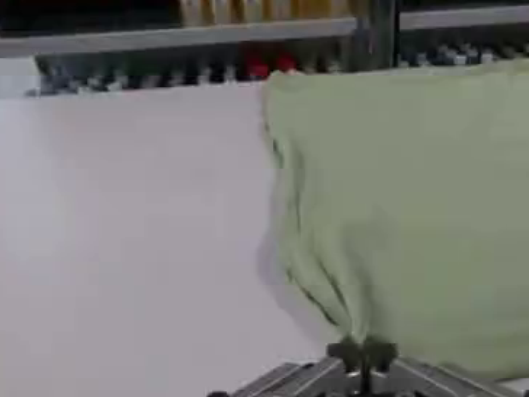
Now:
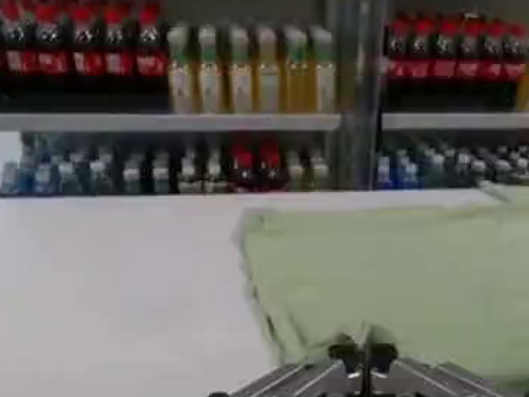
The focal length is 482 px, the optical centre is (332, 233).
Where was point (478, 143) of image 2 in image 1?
[503, 42]
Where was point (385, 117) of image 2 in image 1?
[403, 17]
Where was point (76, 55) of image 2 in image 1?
out of view
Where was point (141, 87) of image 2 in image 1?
[150, 1]
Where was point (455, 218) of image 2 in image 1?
[476, 91]
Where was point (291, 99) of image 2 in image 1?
[303, 4]
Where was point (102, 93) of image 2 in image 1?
[112, 11]
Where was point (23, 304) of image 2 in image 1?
[58, 180]
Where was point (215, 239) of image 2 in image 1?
[235, 120]
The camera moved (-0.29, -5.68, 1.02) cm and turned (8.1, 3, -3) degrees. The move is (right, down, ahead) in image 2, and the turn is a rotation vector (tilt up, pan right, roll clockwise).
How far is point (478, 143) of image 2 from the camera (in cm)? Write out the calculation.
Match in image 1: (503, 42)
Lens distortion: small
Without the rotation = (503, 42) rotated by (-8.1, -3, 3) degrees = (476, 127)
Parallax in y = 127 - 143 = -16 px
Pixels from centre = 127 - 233 = -106 px
Depth = (focal length × move down - pixels from centre × move ahead) / parallax = (482 × (-5.68) - (-106) × 1.02) / (-16) = (-2737.76 - (-108.12)) / (-16) = -2629.64 / (-16) = 164.4 cm
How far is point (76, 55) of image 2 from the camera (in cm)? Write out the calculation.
Match in image 1: out of view, so can't triangulate
Depth by eye ≈ 111.3 cm
